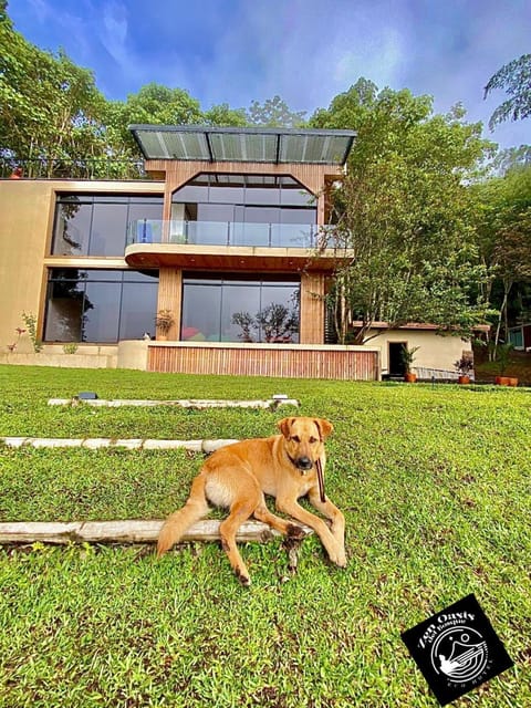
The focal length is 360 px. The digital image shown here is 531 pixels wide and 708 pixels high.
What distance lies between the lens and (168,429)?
4.05 meters

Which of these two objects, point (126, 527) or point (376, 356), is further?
point (376, 356)

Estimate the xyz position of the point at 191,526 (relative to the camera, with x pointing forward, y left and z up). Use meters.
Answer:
(2.21, 0.46, -1.07)

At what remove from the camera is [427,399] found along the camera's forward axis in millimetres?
5625

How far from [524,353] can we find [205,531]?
22.4m

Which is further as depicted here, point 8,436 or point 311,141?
point 311,141

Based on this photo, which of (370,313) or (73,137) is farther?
(73,137)

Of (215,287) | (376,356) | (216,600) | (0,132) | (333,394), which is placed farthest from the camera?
(0,132)

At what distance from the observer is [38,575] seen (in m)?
2.01

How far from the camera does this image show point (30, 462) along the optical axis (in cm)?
315

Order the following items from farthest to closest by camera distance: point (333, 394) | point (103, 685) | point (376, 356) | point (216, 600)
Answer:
1. point (376, 356)
2. point (333, 394)
3. point (216, 600)
4. point (103, 685)

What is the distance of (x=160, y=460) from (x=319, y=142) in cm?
1371

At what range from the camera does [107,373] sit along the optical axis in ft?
31.6

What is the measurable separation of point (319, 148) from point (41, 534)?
49.3ft

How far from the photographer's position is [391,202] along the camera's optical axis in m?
12.6

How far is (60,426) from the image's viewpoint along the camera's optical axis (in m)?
4.14

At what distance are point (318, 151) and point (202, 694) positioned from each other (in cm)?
1567

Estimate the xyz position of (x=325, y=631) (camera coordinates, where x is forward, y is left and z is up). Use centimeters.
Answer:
(182, -31, -142)

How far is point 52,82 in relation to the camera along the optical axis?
18375 millimetres

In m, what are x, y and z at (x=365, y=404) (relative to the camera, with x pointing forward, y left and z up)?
(5.17, -1.45, -0.73)

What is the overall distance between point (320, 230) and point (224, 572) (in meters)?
12.8

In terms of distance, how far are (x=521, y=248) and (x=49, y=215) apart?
853 inches

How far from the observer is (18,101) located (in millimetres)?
11789
